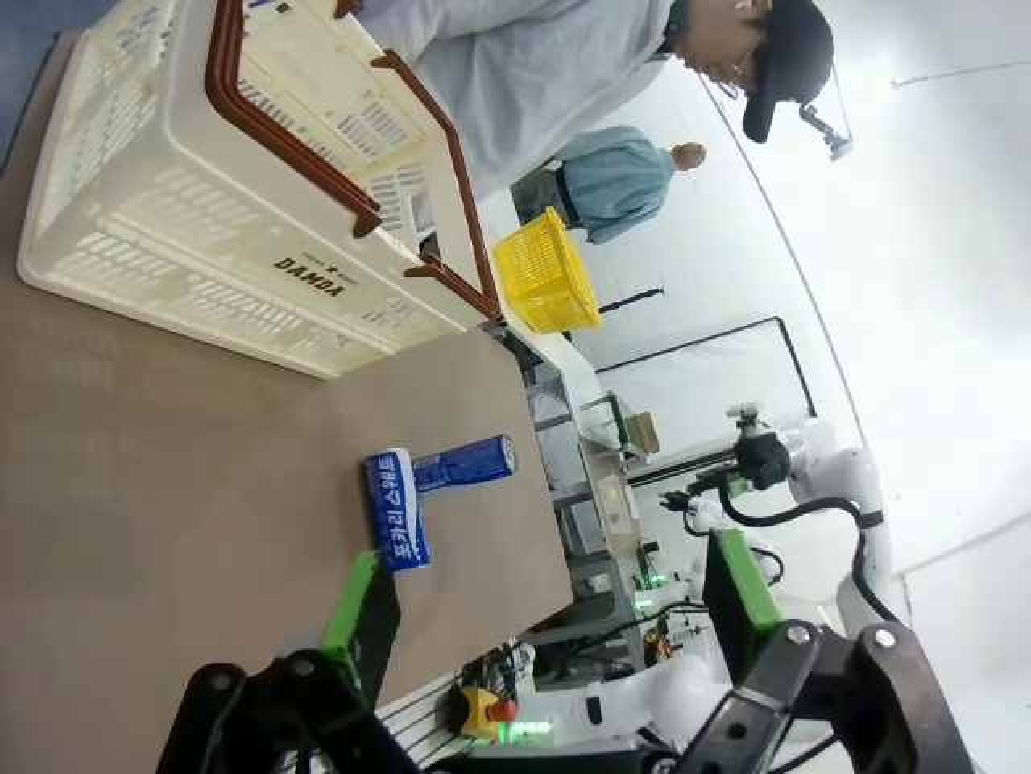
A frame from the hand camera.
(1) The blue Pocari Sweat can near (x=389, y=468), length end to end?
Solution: ~12.6 centimeters
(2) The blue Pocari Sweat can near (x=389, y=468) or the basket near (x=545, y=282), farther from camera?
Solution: The basket
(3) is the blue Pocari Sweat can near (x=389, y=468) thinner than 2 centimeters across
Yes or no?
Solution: No
